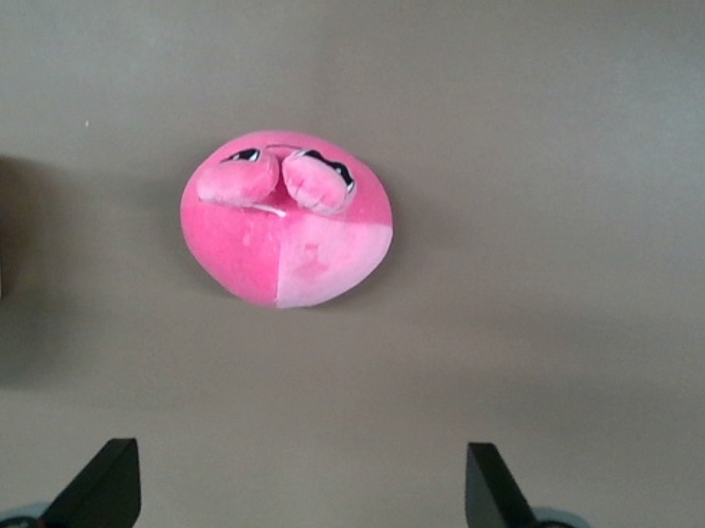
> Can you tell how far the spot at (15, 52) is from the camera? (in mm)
About 540 millimeters from the camera.
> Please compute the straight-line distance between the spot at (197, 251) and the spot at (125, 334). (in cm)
Straight line: 18.0 centimeters.
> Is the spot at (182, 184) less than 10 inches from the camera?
no
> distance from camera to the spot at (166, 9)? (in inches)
20.9 inches from the camera.
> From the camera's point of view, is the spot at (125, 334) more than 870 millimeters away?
no
